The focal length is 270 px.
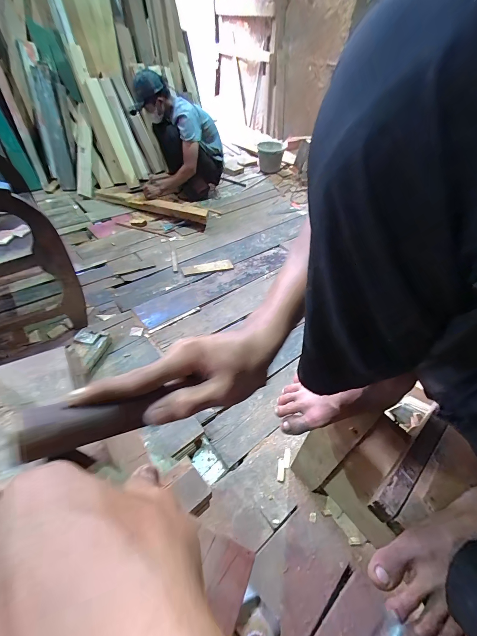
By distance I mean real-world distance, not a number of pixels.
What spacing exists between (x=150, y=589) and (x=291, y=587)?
0.843 metres

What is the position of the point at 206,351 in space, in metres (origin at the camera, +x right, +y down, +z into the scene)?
(-0.028, 0.029, 0.238)

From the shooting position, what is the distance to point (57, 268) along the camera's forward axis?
1.025 metres

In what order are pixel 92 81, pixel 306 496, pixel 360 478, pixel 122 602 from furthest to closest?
pixel 92 81
pixel 306 496
pixel 360 478
pixel 122 602

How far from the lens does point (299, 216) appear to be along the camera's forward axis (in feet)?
6.935

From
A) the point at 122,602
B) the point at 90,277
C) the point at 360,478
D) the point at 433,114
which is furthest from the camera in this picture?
the point at 90,277

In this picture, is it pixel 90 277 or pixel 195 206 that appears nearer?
pixel 90 277

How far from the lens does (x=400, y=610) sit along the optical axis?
0.301 m

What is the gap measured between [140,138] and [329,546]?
2351 millimetres

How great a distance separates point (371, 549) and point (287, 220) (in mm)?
1888

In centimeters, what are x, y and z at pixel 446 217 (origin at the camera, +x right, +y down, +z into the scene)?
(10.9, -5.2, 14.4)

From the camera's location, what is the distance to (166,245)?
67.40 inches

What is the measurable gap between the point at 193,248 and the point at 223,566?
5.490 feet

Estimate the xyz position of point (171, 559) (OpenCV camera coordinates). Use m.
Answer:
(-0.021, 0.075, 0.085)

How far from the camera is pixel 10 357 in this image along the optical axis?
104.6 cm

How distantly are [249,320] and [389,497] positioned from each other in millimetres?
327

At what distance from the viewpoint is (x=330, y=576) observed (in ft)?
2.257

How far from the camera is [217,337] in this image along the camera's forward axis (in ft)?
0.834

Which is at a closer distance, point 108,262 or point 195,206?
point 108,262

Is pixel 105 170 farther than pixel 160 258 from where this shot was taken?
Yes

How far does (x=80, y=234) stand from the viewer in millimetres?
1748

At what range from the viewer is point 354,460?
24.17 inches

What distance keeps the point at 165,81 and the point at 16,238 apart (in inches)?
60.36
